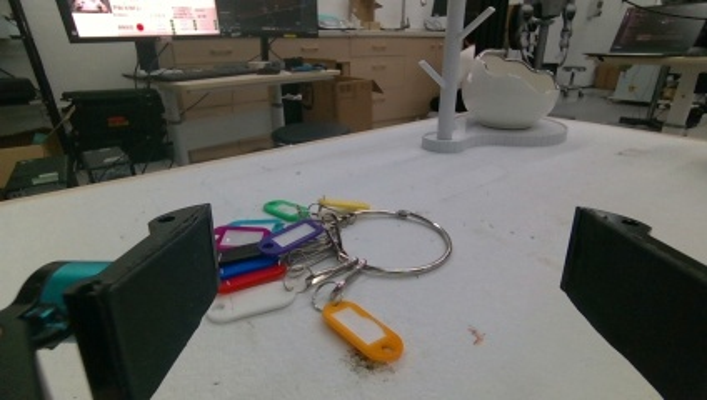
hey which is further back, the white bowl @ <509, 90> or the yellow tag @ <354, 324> That would be the white bowl.
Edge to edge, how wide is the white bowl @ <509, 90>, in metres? Something like 0.119 metres.
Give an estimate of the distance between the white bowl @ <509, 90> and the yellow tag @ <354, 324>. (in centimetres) roughly 41.9 centimetres
